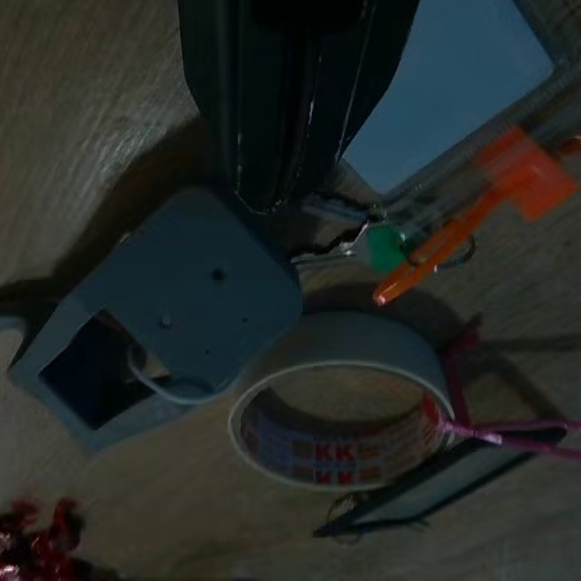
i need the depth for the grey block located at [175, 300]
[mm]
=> Approx. 172 mm.
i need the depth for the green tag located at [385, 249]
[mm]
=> Approx. 179 mm.
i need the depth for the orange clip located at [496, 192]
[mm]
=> Approx. 159 mm.
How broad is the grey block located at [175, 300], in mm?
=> Approx. 60 mm.
